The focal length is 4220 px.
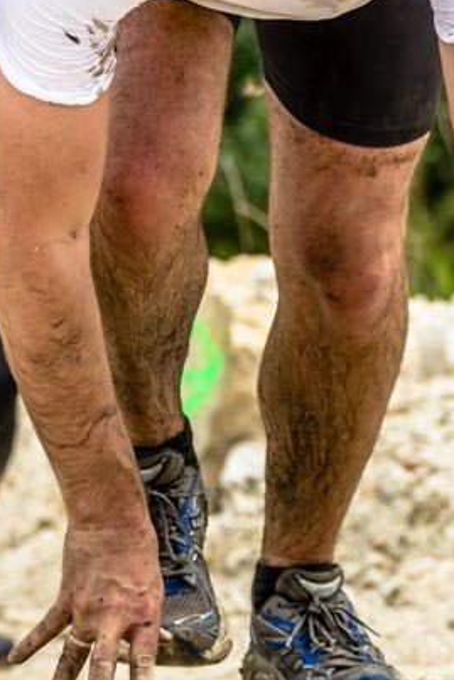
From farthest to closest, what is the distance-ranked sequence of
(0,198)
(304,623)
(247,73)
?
1. (247,73)
2. (304,623)
3. (0,198)

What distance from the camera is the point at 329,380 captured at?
24.1 feet

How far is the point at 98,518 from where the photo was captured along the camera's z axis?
6499mm

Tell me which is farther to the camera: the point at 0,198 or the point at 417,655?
the point at 417,655

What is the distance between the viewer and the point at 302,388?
291 inches

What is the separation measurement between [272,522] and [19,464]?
5.56 meters

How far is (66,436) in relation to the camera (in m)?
6.51

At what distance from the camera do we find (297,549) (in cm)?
753

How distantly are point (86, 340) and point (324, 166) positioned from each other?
84 cm

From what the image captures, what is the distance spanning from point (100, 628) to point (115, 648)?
6 centimetres

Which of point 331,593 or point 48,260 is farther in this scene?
point 331,593

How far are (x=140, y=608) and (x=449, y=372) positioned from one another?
549cm

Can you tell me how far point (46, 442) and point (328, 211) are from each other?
806mm

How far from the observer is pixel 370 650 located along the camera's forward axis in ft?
24.5

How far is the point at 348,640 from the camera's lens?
24.3 ft

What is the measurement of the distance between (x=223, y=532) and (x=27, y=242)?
5276mm

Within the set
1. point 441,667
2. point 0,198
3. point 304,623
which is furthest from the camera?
point 441,667

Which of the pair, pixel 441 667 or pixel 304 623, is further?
pixel 441 667

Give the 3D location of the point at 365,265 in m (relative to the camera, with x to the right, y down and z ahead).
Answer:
(0.23, -0.13, 7.13)

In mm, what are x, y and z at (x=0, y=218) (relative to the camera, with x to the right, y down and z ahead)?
(-334, -179, 6215)

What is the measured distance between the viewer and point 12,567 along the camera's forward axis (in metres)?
12.4

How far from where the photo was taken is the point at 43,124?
6028 millimetres

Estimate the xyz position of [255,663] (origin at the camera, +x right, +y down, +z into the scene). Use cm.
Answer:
(5, 58, 756)
